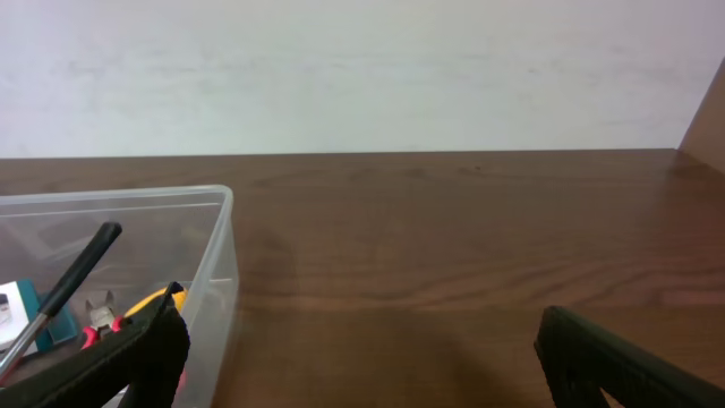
1. how to center the jaws on the silver shaft? left or right, up or down, how much
left by 24.3 centimetres / down by 13.0 centimetres
2. What forward advance puts the fingertips level with the silver shaft?
12.5 centimetres
3. Check whether the container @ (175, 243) sits less than 10 centimetres away from the jaw tips.
no
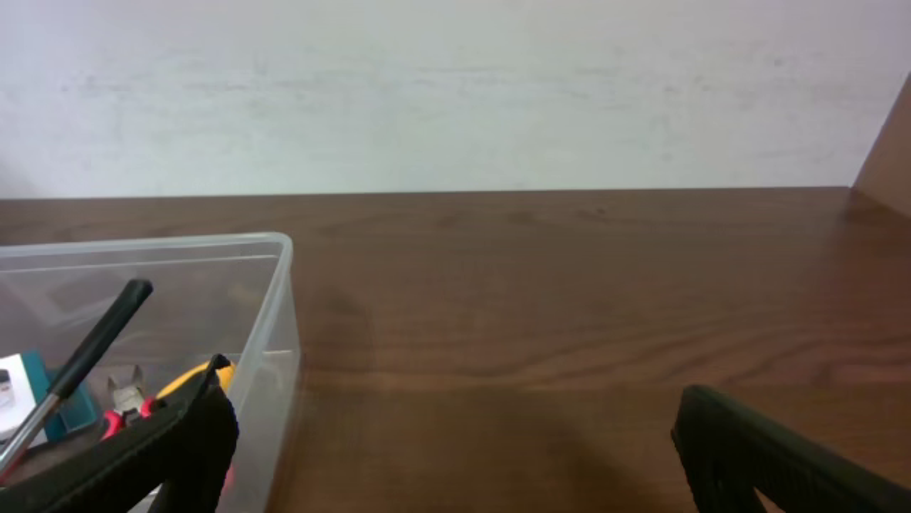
4. What forward advance puts the fingertips level with the container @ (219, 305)?
21.4 centimetres
5. Check whether the silver shaft sits less than 52 centimetres away from the jaw tips.
yes
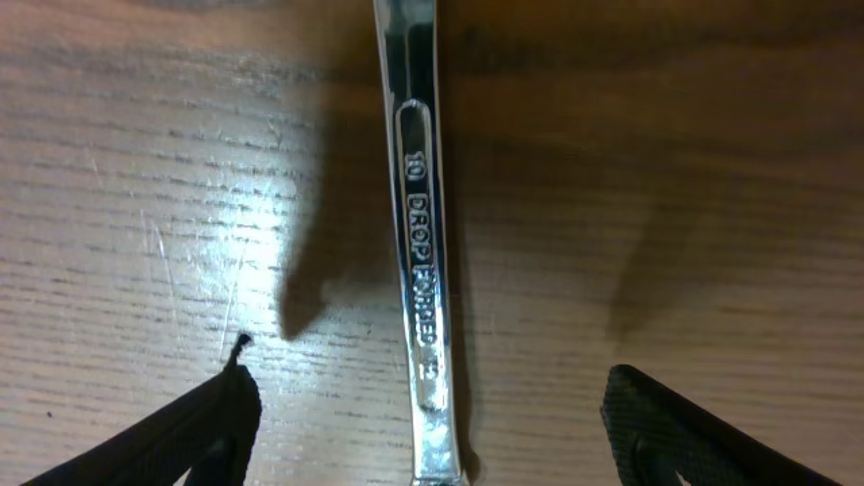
6. What forward advance puts the fingertips level with the silver shaft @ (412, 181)?
1.0 centimetres
